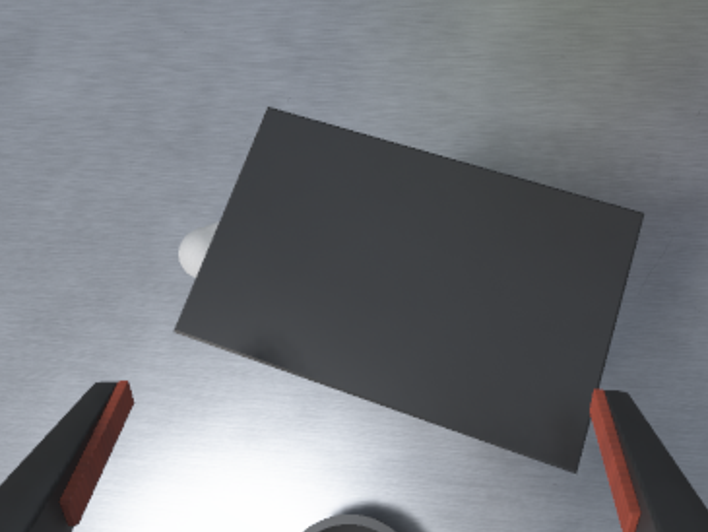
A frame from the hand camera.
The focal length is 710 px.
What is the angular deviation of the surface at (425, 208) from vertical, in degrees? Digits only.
90

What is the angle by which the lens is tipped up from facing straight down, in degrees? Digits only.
16

